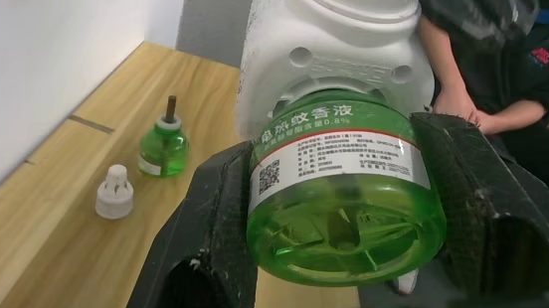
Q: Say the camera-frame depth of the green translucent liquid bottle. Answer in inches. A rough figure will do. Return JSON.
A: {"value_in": 3}
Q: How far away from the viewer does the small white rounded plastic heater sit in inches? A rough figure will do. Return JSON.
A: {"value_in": 4}
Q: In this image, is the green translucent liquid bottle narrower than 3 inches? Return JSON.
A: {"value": true}
